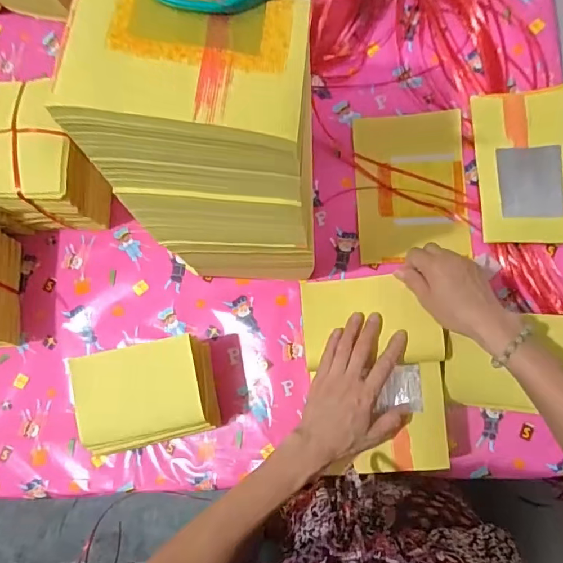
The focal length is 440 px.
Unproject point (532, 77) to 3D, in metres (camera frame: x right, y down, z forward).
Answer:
(0.381, -0.304, 0.675)

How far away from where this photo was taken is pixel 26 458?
643 millimetres

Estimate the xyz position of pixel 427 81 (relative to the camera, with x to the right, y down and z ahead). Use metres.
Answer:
(0.226, -0.303, 0.697)

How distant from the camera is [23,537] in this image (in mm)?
1346

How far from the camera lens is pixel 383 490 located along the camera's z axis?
17.92 inches

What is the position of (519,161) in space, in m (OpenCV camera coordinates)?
(0.341, -0.169, 0.630)

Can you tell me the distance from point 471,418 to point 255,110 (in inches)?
19.45

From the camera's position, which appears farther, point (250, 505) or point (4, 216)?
point (4, 216)

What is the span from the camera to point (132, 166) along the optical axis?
363 millimetres

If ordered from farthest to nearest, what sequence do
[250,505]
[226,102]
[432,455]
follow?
[432,455]
[250,505]
[226,102]

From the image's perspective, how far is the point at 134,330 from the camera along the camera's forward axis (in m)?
0.670

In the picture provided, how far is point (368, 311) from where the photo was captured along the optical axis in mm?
516

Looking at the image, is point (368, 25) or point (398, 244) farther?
point (368, 25)

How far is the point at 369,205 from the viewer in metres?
0.667

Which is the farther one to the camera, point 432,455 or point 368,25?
point 368,25

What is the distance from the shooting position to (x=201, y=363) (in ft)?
1.904

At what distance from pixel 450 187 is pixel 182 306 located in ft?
1.429

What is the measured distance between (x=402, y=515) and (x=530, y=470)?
0.257m

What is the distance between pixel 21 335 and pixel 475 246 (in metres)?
0.683

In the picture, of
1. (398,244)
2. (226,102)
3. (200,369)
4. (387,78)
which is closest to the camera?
(226,102)

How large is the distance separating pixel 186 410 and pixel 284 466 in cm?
17.2

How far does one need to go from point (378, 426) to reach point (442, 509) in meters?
0.107

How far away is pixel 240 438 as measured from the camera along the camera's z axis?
24.40 inches
